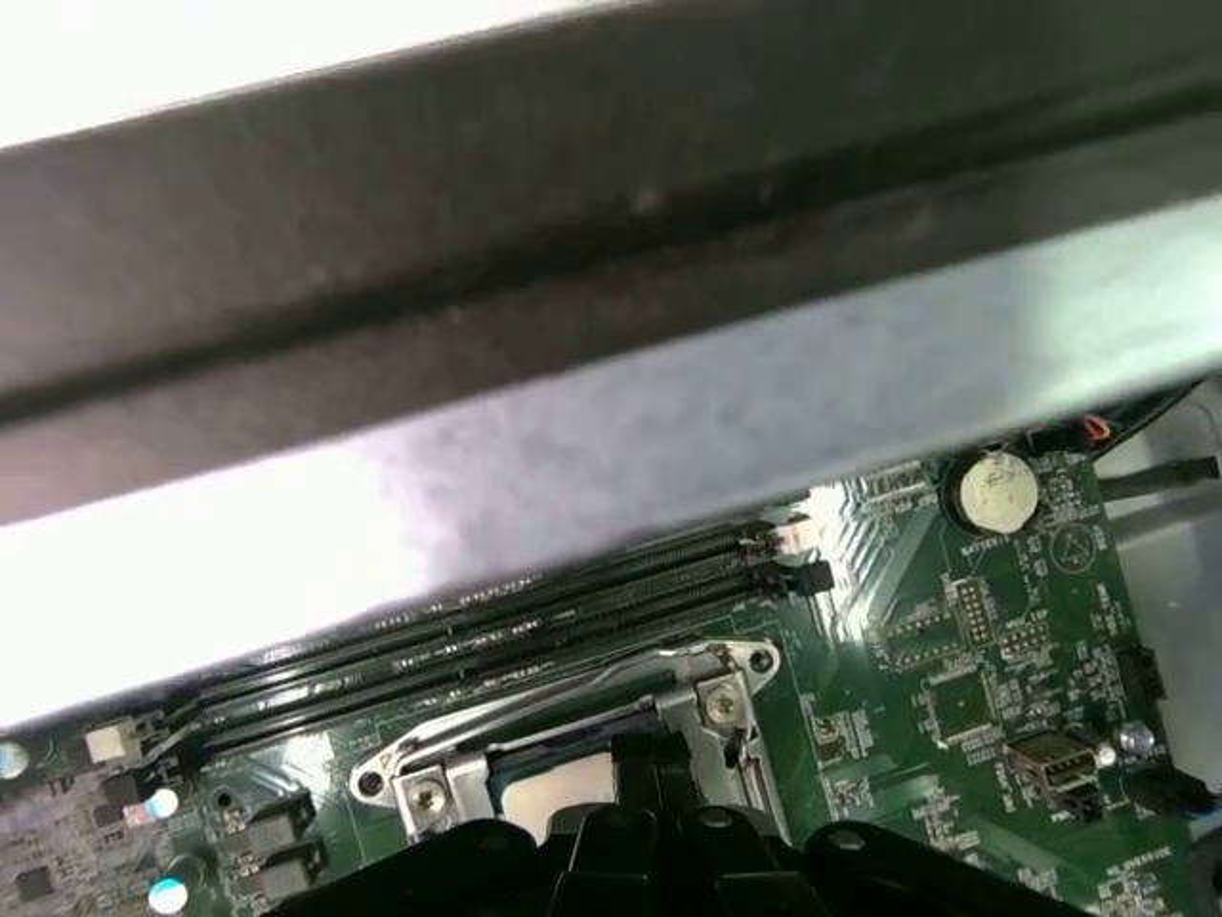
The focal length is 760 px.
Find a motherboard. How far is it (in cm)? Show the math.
Position in the image: (944, 677)
Edge pixels: (191, 684), (1157, 682)
Size in the image = √((1157 - 191)² + (684 - 682)²) = 966 px
Real size ≈ 22.9 cm
Depth = focal length × real size / size in the image = 760 × 22.9 / 966 = 18.0 cm
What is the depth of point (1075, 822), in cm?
18.8
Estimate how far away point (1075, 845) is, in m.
0.188
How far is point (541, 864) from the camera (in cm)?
10.0
